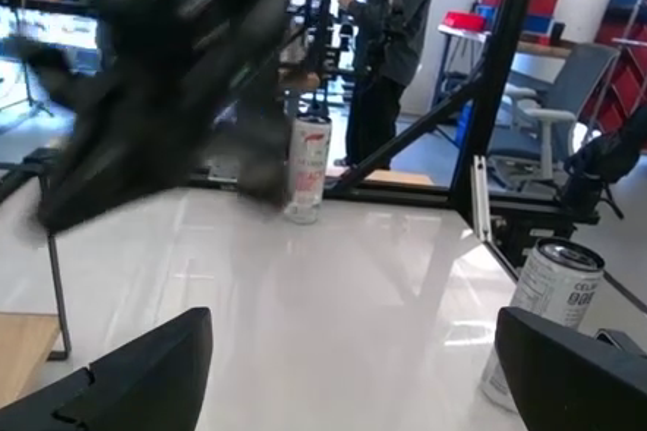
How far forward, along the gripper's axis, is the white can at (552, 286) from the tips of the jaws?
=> 24.3 cm.
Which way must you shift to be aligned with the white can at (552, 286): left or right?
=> Right.
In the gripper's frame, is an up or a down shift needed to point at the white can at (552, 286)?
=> Down.
